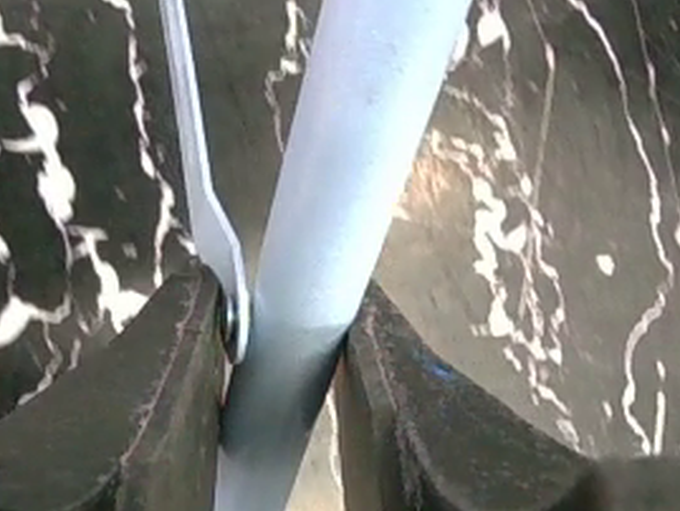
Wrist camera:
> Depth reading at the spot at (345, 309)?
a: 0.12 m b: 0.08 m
a
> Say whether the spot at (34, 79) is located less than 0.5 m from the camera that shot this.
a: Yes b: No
a
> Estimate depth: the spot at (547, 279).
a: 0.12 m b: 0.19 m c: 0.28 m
c
